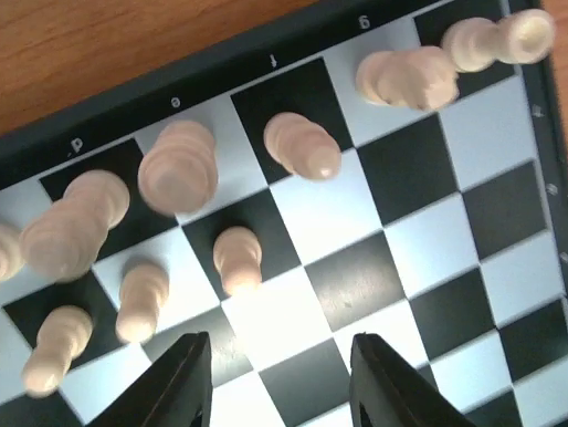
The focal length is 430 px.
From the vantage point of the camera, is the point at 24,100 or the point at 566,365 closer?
the point at 24,100

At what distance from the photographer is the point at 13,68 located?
0.132 metres

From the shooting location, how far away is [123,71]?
5.46 inches

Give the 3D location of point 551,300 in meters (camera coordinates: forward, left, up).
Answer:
(0.180, -0.111, -0.036)

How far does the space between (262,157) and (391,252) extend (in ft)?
0.195

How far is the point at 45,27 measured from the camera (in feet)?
0.428

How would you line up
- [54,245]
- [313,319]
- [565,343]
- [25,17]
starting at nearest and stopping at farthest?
[54,245] → [25,17] → [313,319] → [565,343]

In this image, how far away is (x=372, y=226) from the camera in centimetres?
15.3

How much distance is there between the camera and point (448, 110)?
0.147 m

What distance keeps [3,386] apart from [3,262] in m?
0.052

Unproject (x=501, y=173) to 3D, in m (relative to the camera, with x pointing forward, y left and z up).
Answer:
(0.158, -0.079, 0.015)

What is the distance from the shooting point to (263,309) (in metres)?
0.154

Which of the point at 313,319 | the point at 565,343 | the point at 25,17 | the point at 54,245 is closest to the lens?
the point at 54,245

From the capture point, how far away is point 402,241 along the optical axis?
0.517 ft

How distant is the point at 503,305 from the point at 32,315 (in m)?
0.174

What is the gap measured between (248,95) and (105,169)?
49 millimetres

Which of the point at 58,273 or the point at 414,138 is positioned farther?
the point at 414,138

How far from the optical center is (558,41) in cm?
16.5

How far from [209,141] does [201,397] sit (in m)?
0.070

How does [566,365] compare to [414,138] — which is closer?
[414,138]

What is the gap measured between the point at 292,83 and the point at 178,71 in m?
0.035

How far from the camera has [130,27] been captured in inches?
5.32

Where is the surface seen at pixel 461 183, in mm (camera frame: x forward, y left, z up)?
(156, -64, 11)
